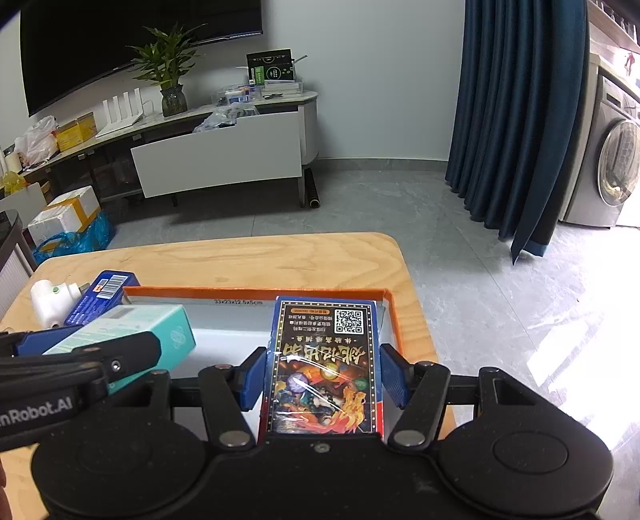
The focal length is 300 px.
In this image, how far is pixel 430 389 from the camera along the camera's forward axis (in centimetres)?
7.6

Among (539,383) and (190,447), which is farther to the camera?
(539,383)

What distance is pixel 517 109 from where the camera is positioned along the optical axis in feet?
2.362

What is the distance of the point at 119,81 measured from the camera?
92.6 centimetres

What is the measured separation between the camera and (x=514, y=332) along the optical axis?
0.683 m

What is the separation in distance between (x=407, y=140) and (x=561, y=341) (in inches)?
45.20

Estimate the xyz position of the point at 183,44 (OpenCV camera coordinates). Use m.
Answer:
(-0.528, -0.903, 0.777)

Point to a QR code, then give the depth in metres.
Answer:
(349,322), 0.140 metres

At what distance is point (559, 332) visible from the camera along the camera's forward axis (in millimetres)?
667

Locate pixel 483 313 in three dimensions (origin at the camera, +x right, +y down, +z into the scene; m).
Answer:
(0.453, 0.091, 0.744)

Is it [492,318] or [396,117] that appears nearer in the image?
[492,318]

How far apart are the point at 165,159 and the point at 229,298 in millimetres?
891

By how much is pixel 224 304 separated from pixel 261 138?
31.62 inches

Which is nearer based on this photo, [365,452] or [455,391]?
[365,452]

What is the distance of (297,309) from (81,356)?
0.099 m

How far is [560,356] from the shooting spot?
0.608 m

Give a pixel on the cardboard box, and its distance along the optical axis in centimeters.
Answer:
(394, 316), 19.8 centimeters

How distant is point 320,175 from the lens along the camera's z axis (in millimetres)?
1410

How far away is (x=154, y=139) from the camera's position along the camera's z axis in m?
0.909
